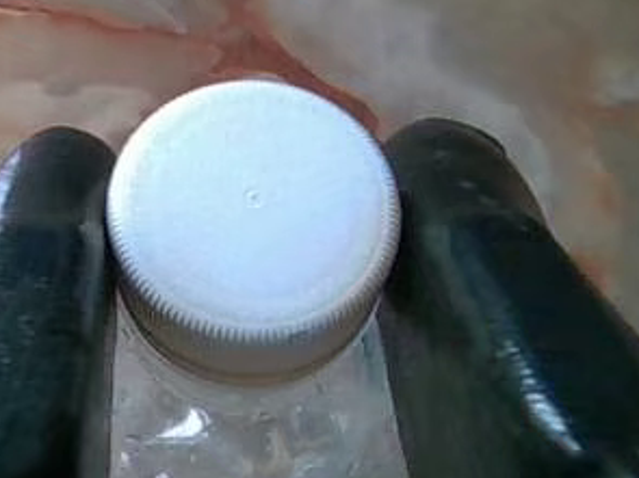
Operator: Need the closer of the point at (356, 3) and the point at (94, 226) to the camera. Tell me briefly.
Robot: That would be the point at (94, 226).
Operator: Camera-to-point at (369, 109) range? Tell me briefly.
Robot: That's 255 millimeters.
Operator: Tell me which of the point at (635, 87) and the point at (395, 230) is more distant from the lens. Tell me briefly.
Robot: The point at (635, 87), by depth.
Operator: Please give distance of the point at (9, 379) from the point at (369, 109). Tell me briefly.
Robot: It comes to 203 millimeters.
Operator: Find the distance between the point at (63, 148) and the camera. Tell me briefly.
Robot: The camera is 95 millimeters from the point at (63, 148).
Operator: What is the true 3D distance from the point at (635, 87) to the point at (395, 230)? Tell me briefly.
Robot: Approximately 208 millimeters.
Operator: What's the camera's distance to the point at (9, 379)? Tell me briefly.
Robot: The point at (9, 379) sits about 61 millimeters away.
